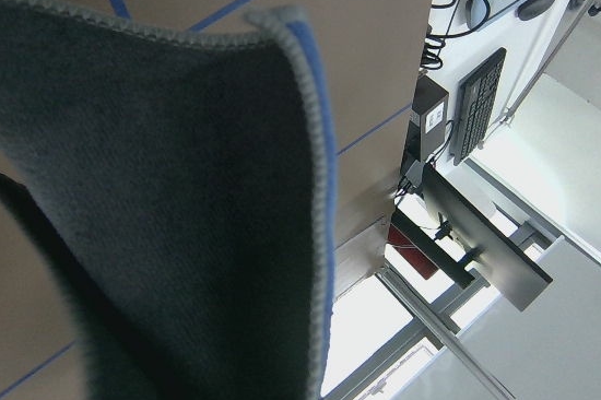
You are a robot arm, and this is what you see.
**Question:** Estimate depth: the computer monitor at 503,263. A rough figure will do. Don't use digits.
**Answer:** One hundred seven centimetres

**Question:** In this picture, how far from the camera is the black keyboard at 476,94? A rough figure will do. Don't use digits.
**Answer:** One hundred thirty centimetres

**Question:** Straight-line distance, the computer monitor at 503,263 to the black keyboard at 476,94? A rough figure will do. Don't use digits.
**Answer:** Forty-five centimetres

